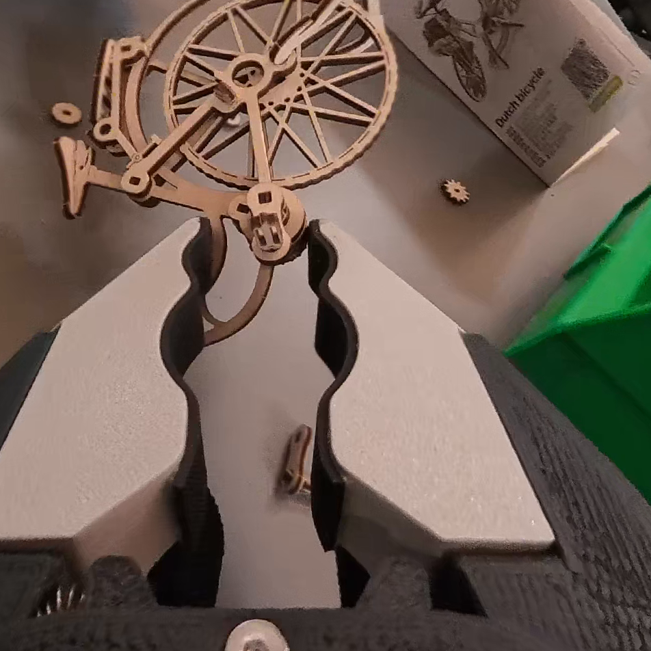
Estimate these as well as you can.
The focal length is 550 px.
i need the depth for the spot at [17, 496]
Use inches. 2.6 inches.
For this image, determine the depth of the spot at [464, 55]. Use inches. 11.8 inches.
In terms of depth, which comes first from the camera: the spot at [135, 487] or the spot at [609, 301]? The spot at [135, 487].
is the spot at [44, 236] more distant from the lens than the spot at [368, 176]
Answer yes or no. No.
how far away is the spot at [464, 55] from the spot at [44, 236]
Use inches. 9.6 inches.
